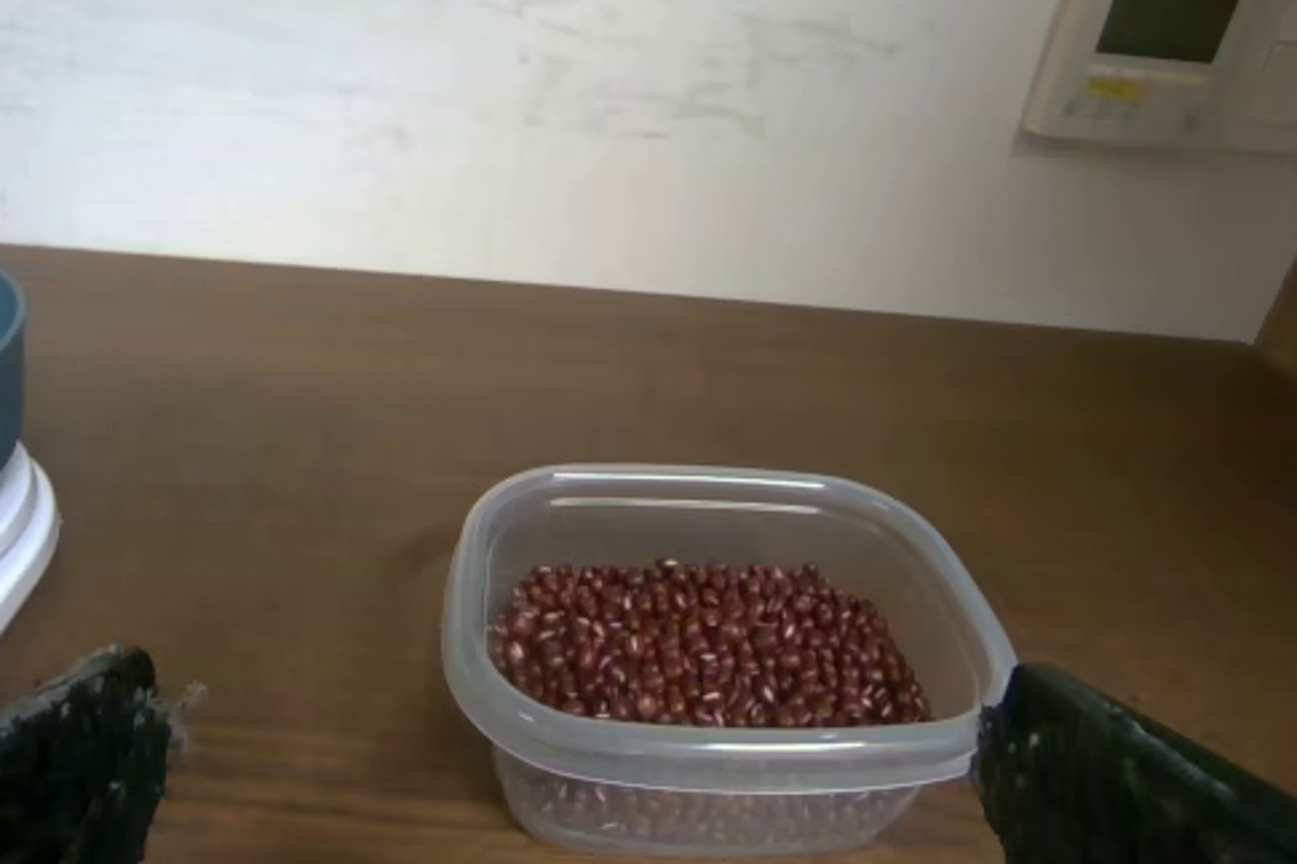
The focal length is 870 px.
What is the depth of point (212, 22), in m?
0.534
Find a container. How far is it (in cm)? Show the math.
Pixel: (637, 787)
Opposite edges: (445, 660), (1012, 660)
Span in pixels = 1012 - 445 = 567 px
Real span ≈ 15.7 cm
Distance = focal length * real span / span in pixels = 870 * 15.7 / 567 = 24.1 cm
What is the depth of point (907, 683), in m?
0.276
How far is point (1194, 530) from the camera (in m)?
0.439
